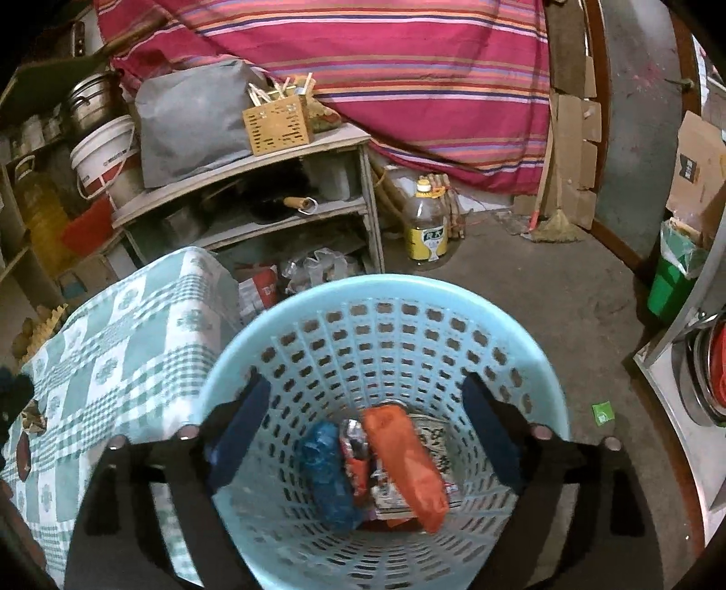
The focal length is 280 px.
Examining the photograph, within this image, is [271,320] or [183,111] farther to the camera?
[183,111]

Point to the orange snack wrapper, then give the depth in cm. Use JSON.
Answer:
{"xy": [408, 462], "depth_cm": 22.1}

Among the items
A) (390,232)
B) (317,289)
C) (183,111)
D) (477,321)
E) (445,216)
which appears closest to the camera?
(477,321)

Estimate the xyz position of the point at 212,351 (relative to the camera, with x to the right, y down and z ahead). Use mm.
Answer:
(-156, 55, 254)

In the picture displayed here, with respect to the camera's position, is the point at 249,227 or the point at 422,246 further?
the point at 422,246

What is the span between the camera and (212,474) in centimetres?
5.9

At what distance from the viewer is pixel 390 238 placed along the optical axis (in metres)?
1.125

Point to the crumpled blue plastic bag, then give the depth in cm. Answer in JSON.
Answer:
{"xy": [327, 476], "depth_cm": 24.5}

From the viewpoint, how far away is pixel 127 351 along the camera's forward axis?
0.246 m

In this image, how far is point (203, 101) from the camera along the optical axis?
49.9 cm

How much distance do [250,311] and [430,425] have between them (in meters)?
0.746

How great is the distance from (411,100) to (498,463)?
1067 mm

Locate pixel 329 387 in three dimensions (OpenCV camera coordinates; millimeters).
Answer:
(-39, 99, 297)

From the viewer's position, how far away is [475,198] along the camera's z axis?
123.7cm

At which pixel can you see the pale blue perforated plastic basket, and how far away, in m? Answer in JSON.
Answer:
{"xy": [507, 317], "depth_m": 0.189}

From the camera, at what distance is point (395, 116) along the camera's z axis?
2.779ft

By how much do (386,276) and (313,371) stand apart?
0.121 m

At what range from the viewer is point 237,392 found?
193mm

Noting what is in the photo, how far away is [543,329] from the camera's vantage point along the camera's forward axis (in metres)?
0.761

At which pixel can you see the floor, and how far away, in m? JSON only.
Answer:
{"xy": [544, 295], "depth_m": 0.863}

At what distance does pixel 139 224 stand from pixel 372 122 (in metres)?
0.848

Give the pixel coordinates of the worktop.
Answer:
(122, 344)
